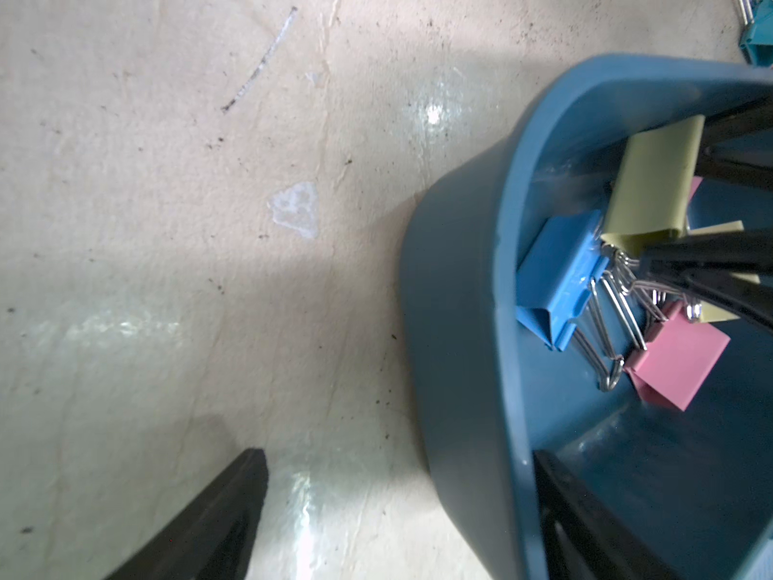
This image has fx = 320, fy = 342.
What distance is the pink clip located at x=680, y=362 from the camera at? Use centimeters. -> 17.1
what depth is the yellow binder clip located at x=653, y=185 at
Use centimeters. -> 11.8
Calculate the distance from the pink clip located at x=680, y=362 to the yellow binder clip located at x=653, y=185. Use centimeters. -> 10.5
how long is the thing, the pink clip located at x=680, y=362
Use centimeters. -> 4.8
